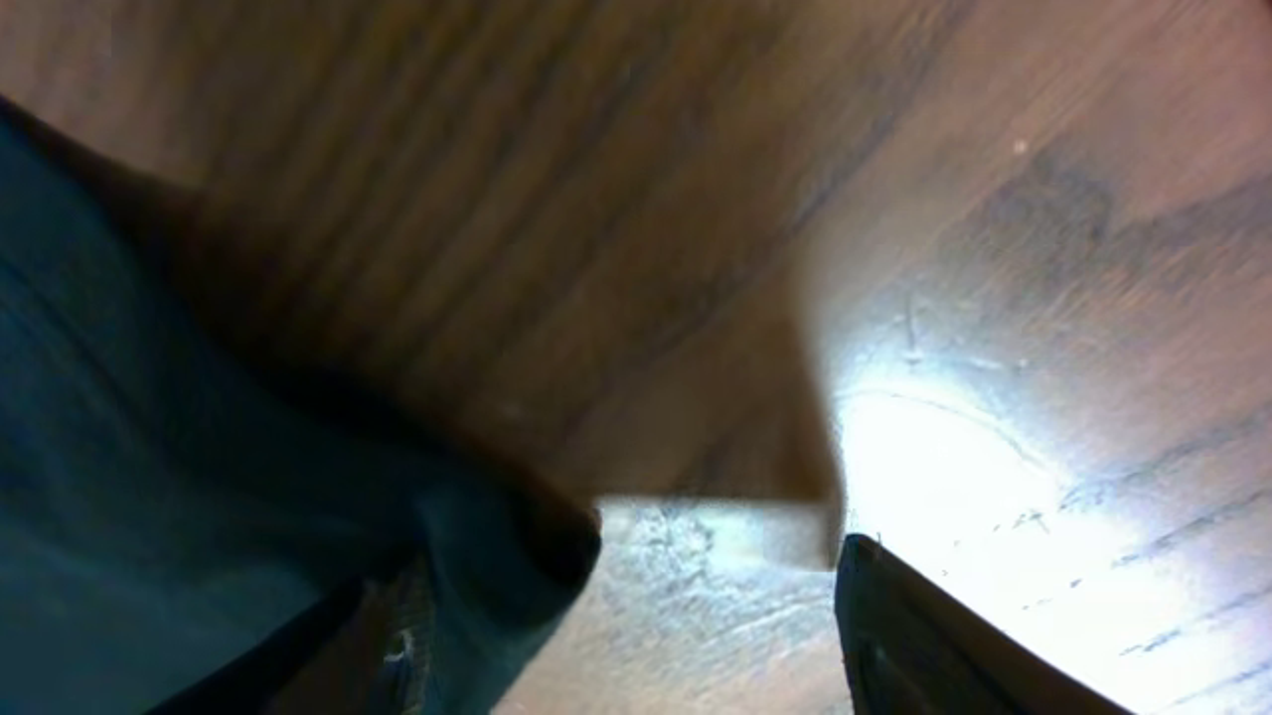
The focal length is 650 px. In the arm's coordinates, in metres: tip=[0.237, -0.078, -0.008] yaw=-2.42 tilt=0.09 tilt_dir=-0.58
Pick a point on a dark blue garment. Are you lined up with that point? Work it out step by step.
Dark blue garment: at (201, 507)
Going straight down, the gripper lands at: (630, 562)
Error right in the image ~ -0.064 m
Error up in the image ~ 0.011 m
Image right, in the arm's axes = (cos(yaw), sin(yaw)) = (cos(-2.42), sin(-2.42)) = (-0.751, -0.661)
Image up, in the arm's axes = (-sin(yaw), cos(yaw)) = (0.661, -0.751)
Move = error right * image right + error up * image up = -0.064 * (-0.751, -0.661) + 0.011 * (0.661, -0.751) = (0.055, 0.034) m
New position = tip + move = (0.237, -0.078) + (0.055, 0.034) = (0.292, -0.044) m
Distance to move = sqrt(0.055**2 + 0.034**2) = 0.065 m
Lined up (within 0.02 m)? 0.065 >= 0.02, so no
